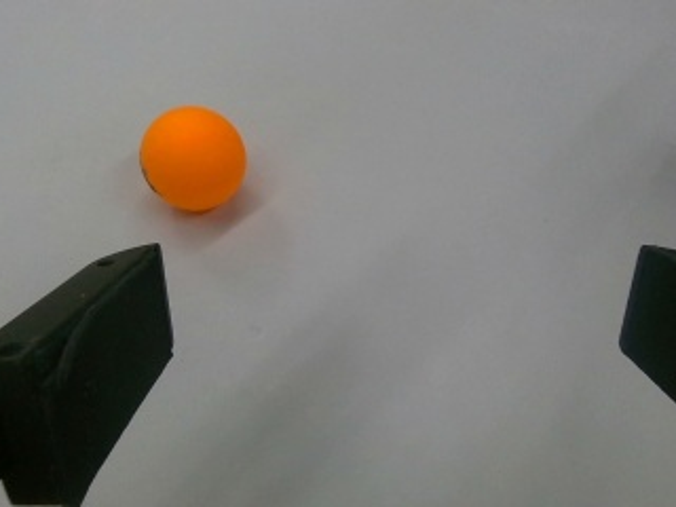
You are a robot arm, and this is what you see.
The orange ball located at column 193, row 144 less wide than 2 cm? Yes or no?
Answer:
No.
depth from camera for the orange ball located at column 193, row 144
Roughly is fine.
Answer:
0.17 m.
